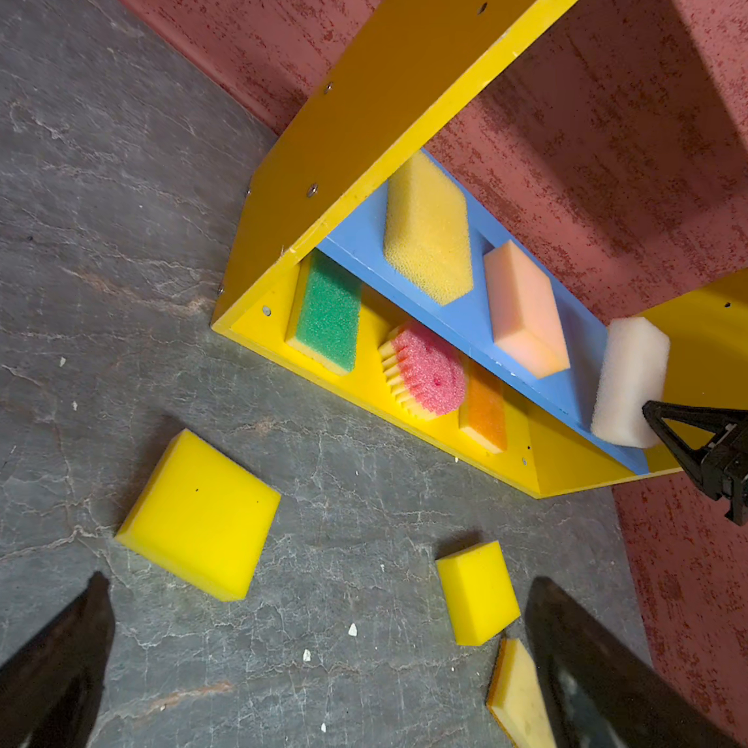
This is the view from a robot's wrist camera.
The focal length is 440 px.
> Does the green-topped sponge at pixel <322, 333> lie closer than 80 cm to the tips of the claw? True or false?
True
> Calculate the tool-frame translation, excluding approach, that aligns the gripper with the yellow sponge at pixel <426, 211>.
Right: 8.4 cm; up: 2.9 cm
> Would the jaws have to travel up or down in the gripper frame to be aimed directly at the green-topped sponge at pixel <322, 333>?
Down
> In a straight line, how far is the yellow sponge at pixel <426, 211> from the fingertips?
29.2 cm
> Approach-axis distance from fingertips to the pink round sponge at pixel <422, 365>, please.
34.8 cm
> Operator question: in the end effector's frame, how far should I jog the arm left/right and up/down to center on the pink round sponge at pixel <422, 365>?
Right: 11.4 cm; down: 13.1 cm
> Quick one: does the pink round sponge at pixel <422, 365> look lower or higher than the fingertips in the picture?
Higher
